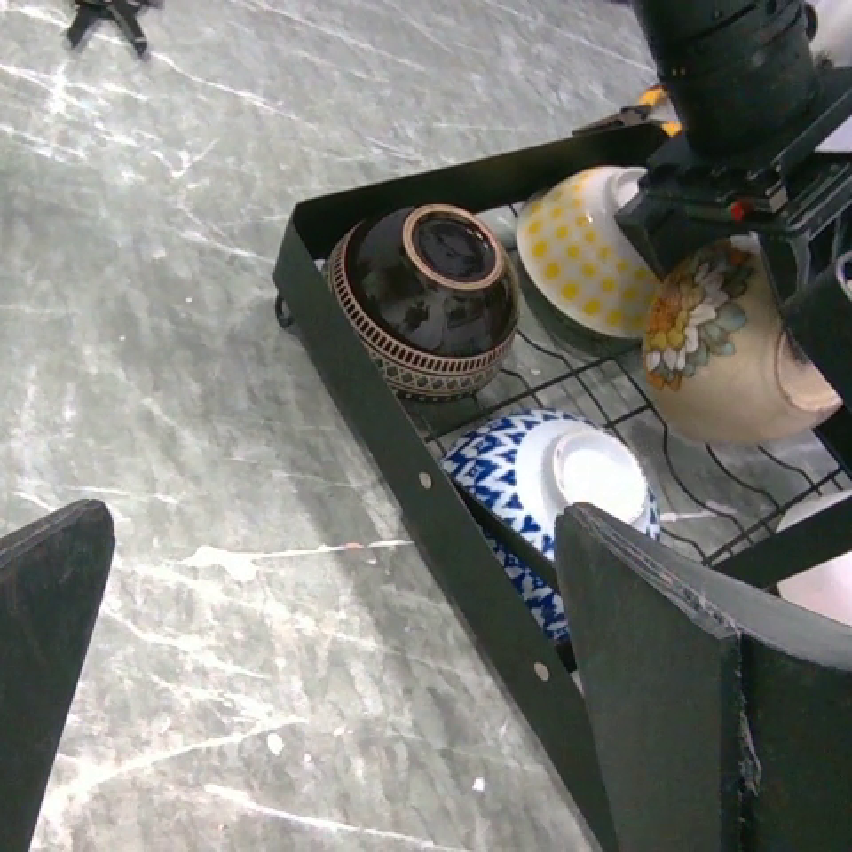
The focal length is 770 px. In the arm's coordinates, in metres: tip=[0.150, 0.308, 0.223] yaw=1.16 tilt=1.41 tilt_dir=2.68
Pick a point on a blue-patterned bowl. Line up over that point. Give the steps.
Blue-patterned bowl: at (538, 462)
Where the gripper would land: (211, 715)
Offset right in the picture ≈ 0.129 m
Offset up in the picture ≈ 0.104 m
Picture right, in the arm's axes = (cos(yaw), sin(yaw)) = (cos(1.16), sin(1.16)) = (0.399, 0.917)
Picture up, in the arm's axes = (-sin(yaw), cos(yaw)) = (-0.917, 0.399)
Move = offset right · picture right + offset up · picture up = 0.129 · (0.399, 0.917) + 0.104 · (-0.917, 0.399) = (-0.044, 0.160) m
Goal = tip + move = (0.150, 0.308) + (-0.044, 0.160) = (0.106, 0.468) m
Length of the move = √((-0.044)² + 0.160²) = 0.166 m
Lined up before the move (within 0.02 m)? 0.166 ≥ 0.02, so no
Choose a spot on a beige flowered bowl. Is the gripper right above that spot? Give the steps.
Beige flowered bowl: at (737, 389)
Where the gripper would land: (211, 715)
Offset right in the picture ≈ 0.233 m
Offset up in the picture ≈ 0.149 m
Picture right, in the arm's axes = (cos(yaw), sin(yaw)) = (cos(1.16), sin(1.16)) = (0.399, 0.917)
Picture up, in the arm's axes = (-sin(yaw), cos(yaw)) = (-0.917, 0.399)
Move = offset right · picture right + offset up · picture up = 0.233 · (0.399, 0.917) + 0.149 · (-0.917, 0.399) = (-0.044, 0.273) m
Goal = tip + move = (0.150, 0.308) + (-0.044, 0.273) = (0.106, 0.581) m
Length of the move = √((-0.044)² + 0.273²) = 0.277 m
Lined up (within 0.02 m)? 0.277 ≥ 0.02, so no
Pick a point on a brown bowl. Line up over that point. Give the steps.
Brown bowl: at (418, 265)
Where the gripper would land: (211, 715)
Offset right in the picture ≈ 0.068 m
Offset up in the picture ≈ 0.193 m
Picture right, in the arm's axes = (cos(yaw), sin(yaw)) = (cos(1.16), sin(1.16)) = (0.399, 0.917)
Picture up, in the arm's axes = (-sin(yaw), cos(yaw)) = (-0.917, 0.399)
Move = offset right · picture right + offset up · picture up = 0.068 · (0.399, 0.917) + 0.193 · (-0.917, 0.399) = (-0.150, 0.139) m
Goal = tip + move = (0.150, 0.308) + (-0.150, 0.139) = (0.000, 0.447) m
Length of the move = √((-0.150)² + 0.139²) = 0.205 m
Lined up before the move (within 0.02 m)? 0.205 ≥ 0.02, so no
